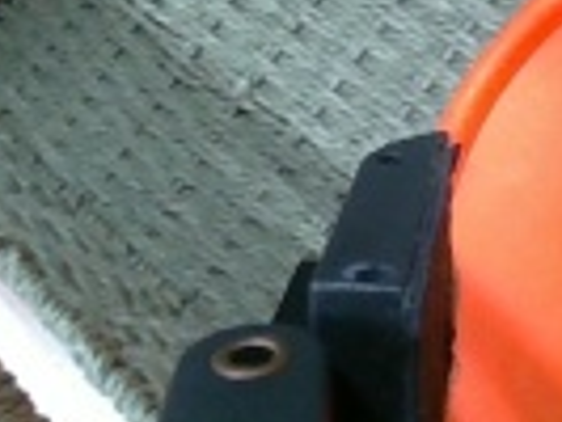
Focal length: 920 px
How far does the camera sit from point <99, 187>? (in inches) The depth is 12.2in.
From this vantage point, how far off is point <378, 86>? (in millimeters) Its depth is about 264mm.
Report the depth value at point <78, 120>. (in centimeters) About 32.4cm from the camera.
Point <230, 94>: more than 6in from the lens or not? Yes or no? Yes
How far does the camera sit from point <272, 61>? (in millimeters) 287mm.
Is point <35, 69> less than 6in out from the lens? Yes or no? No
